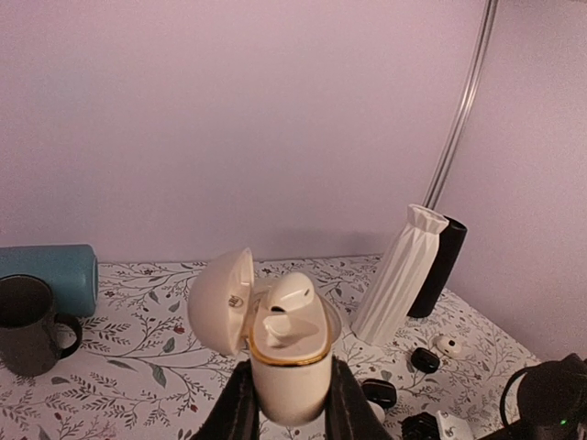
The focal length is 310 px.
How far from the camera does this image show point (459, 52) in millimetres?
715

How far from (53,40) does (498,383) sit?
36.68 inches

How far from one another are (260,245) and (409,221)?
31.7cm

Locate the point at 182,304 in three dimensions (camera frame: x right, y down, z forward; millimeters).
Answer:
(-169, 139, 459)

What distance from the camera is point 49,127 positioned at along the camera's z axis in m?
0.351

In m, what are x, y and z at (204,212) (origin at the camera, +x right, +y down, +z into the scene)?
(-0.155, -0.007, 0.552)

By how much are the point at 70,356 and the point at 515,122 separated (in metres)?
1.054

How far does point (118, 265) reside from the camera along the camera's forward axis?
1.603 feet

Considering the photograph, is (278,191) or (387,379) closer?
(387,379)

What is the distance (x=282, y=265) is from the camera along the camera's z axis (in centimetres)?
67.1

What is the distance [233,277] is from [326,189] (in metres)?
0.603

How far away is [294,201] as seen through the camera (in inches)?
25.46

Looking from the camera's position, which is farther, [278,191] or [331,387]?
[278,191]

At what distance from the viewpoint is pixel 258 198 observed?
0.598 meters

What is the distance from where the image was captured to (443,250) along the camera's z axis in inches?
22.06

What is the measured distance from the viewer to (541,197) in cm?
62.4

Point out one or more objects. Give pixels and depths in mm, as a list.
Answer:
- blue cup (55, 276): 300 mm
- white charging case (289, 368): 68 mm
